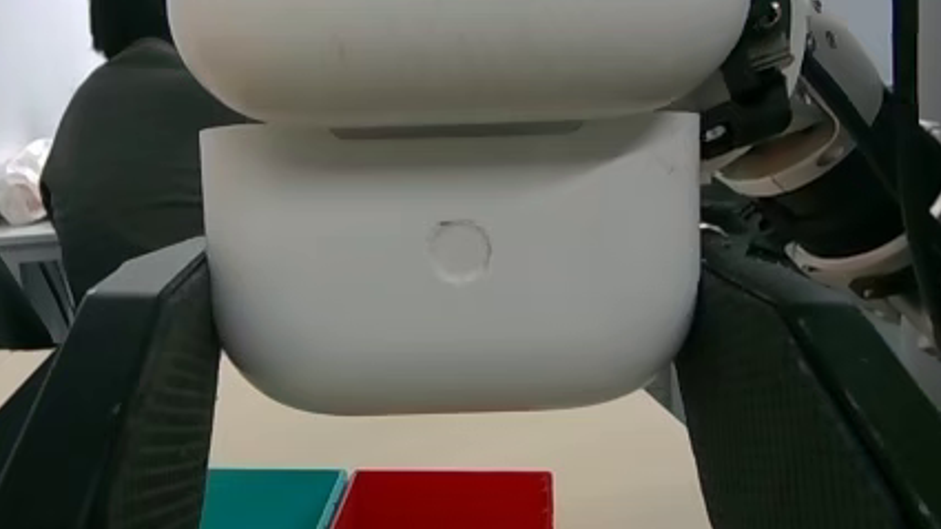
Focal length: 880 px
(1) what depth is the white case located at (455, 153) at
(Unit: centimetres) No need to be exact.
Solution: 8 cm.
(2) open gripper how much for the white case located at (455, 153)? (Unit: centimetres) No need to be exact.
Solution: Close to 3 cm.
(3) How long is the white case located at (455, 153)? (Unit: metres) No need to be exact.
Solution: Somewhere around 0.05 m.
